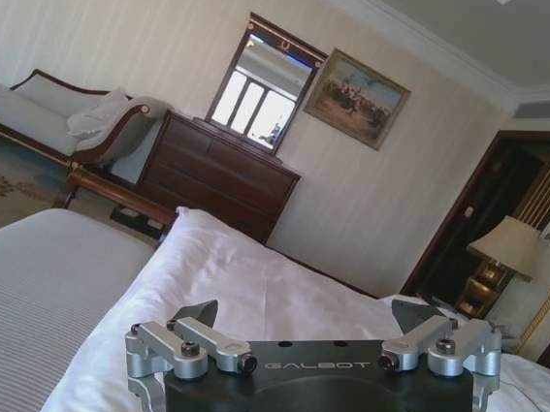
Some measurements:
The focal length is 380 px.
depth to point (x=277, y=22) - 334 centimetres
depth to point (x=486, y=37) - 297 centimetres
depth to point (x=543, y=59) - 286 centimetres
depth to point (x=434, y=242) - 371 centimetres
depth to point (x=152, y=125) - 331 centimetres
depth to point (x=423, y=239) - 380 centimetres
